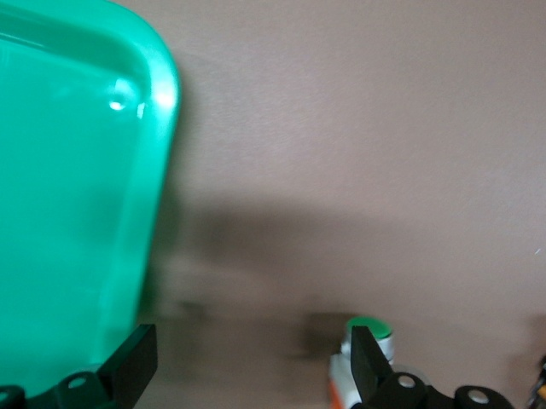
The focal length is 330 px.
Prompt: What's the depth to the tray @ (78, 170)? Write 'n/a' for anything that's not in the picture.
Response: The tray @ (78, 170) sits about 6.9 inches away.

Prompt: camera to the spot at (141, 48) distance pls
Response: It's 5.7 inches away.

